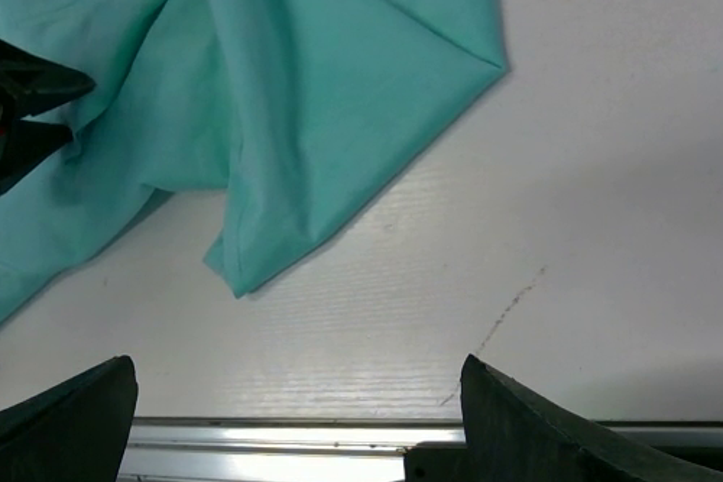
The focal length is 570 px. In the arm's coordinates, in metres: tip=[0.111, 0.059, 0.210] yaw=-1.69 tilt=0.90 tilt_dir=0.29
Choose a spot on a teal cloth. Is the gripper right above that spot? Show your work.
Teal cloth: pixel (279, 80)
Where the gripper would land: (471, 310)
Error right in the picture ≈ -0.124 m
Error up in the picture ≈ 0.146 m
Picture right, in the arm's axes = (cos(yaw), sin(yaw)) = (cos(-1.69), sin(-1.69)) = (-0.119, -0.993)
Picture up, in the arm's axes = (-sin(yaw), cos(yaw)) = (0.993, -0.119)
Move = error right × picture right + error up × picture up = -0.124 × (-0.119, -0.993) + 0.146 × (0.993, -0.119) = (0.160, 0.106) m
Goal = tip + move = (0.111, 0.059) + (0.160, 0.106) = (0.271, 0.165) m
Length of the move = √(0.160² + 0.106²) = 0.192 m
Lined up (within 0.02 m)? 0.192 ≥ 0.02, so no
